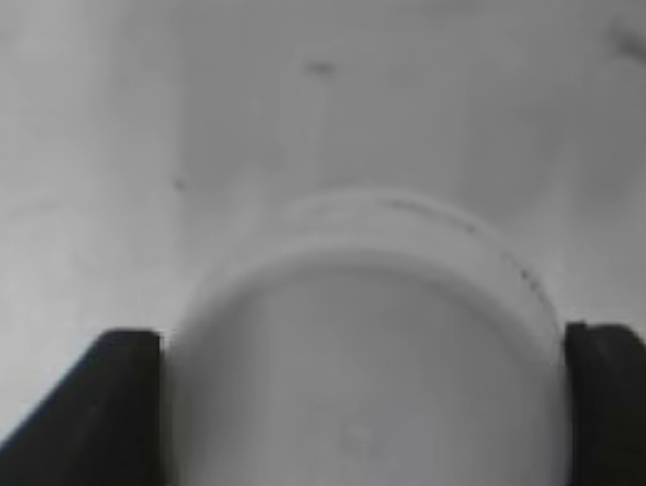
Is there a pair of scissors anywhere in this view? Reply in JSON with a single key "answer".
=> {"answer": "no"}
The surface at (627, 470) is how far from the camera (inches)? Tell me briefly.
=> Roughly 3.7 inches.
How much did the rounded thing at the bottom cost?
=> Can't tell from the photo.
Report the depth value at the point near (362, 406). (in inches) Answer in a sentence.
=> It's roughly 4.2 inches from the lens.
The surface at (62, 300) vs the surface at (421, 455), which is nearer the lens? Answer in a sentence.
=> I'd say the surface at (421, 455).
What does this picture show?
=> A blurry, greyish close-up of a pale, rounded object between two dark gripper fingers, against a light surface with a few dark marks.
